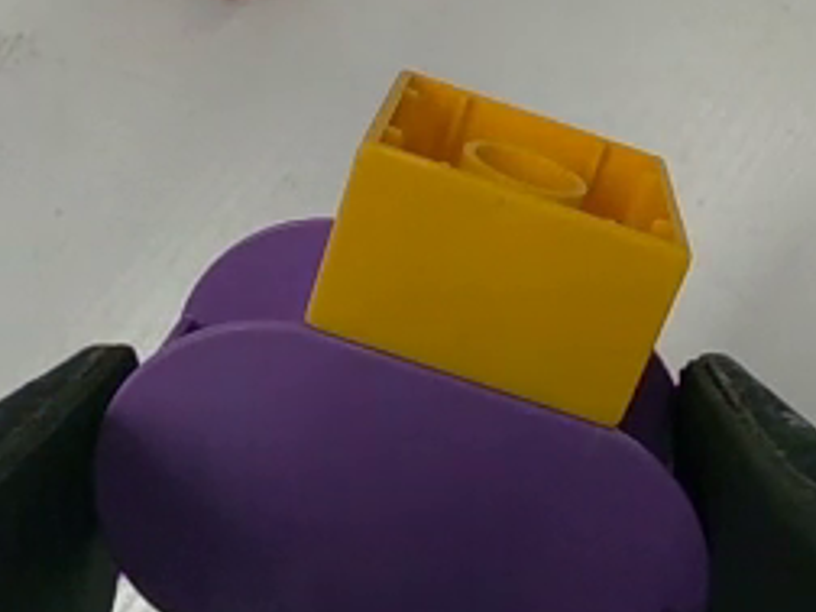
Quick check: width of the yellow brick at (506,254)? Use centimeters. 3.1
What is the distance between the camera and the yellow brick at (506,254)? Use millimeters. 113
